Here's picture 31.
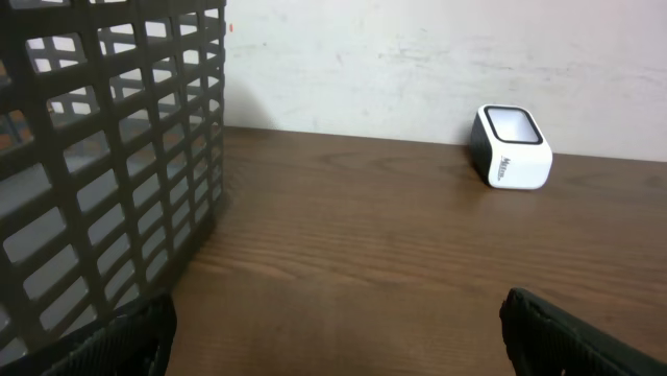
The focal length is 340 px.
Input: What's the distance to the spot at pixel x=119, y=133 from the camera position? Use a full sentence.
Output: In camera coordinates, the spot at pixel x=119, y=133 has a depth of 7.2in.
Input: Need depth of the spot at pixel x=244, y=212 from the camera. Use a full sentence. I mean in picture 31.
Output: Measured from the camera, the spot at pixel x=244, y=212 is 15.9in away.
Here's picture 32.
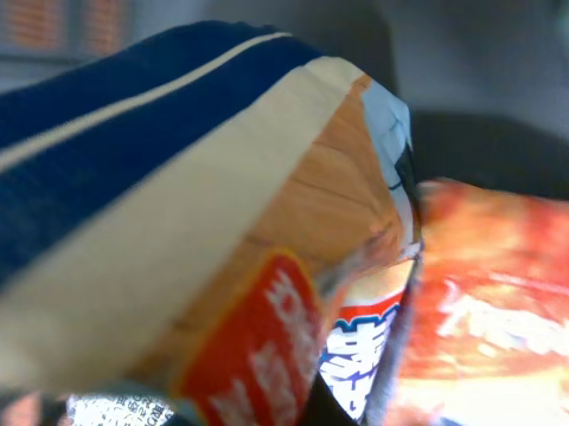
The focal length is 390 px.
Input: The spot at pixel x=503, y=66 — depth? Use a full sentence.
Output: Looking through the camera, the spot at pixel x=503, y=66 is about 5.2in away.
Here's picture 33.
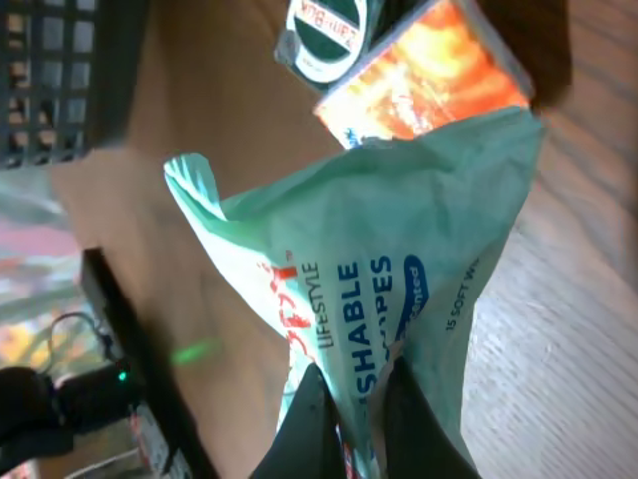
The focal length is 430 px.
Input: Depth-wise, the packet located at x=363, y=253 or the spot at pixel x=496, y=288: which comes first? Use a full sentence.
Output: Between the packet located at x=363, y=253 and the spot at pixel x=496, y=288, the one that comes first in depth is the packet located at x=363, y=253.
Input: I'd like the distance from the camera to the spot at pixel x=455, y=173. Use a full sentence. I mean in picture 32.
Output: Measured from the camera, the spot at pixel x=455, y=173 is 5.7in away.
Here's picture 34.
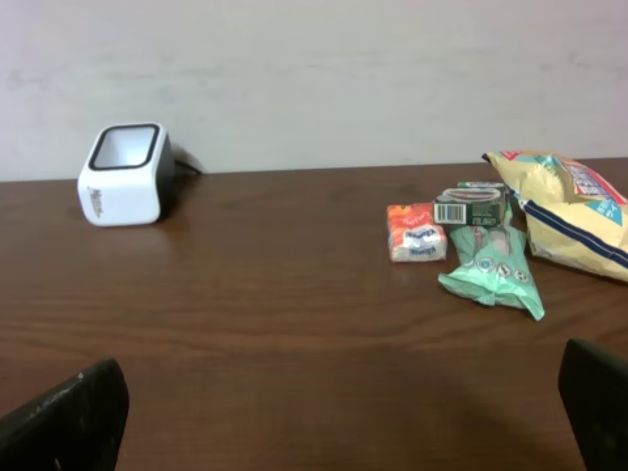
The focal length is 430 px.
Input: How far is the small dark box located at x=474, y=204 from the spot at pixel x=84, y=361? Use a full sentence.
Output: The straight-line distance between the small dark box located at x=474, y=204 and the spot at pixel x=84, y=361 is 13.9in.
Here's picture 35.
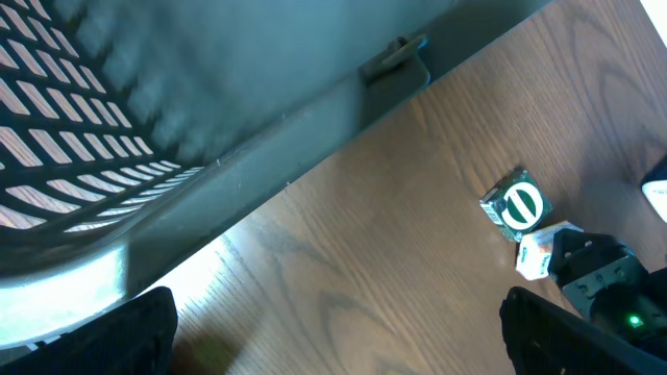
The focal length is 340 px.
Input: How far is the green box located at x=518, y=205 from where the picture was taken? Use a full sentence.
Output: The z-distance from the camera to the green box located at x=518, y=205 is 15.7in.
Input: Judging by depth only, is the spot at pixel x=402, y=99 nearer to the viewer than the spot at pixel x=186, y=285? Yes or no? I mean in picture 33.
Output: yes
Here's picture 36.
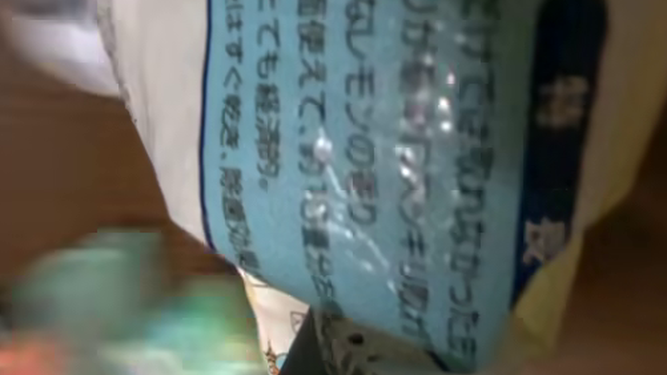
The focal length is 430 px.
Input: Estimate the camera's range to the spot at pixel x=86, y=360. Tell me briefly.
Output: The spot at pixel x=86, y=360 sits 9.4in from the camera.
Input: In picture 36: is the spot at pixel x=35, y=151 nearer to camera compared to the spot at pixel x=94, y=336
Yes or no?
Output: no
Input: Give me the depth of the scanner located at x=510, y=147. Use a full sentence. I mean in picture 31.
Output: The scanner located at x=510, y=147 appears at a camera distance of 18.0in.
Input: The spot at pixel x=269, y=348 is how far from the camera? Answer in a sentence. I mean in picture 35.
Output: The distance between the camera and the spot at pixel x=269, y=348 comes out to 14.8in.
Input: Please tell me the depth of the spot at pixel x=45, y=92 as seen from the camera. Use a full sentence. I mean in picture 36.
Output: Relative to the camera, the spot at pixel x=45, y=92 sits at a depth of 13.0in.
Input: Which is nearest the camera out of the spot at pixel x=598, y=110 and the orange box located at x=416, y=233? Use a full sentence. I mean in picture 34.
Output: Between the spot at pixel x=598, y=110 and the orange box located at x=416, y=233, the one closer to the camera is the orange box located at x=416, y=233.
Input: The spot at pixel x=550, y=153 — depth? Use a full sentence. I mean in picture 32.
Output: The photo places the spot at pixel x=550, y=153 at a depth of 5.4in.
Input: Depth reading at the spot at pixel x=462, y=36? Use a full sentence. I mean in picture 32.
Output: The photo places the spot at pixel x=462, y=36 at a depth of 5.1in.
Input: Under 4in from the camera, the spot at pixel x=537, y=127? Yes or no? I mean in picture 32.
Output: no
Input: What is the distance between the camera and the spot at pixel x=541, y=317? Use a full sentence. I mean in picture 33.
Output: In camera coordinates, the spot at pixel x=541, y=317 has a depth of 6.8in.
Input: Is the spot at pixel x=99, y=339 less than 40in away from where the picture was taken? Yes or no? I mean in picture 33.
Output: yes
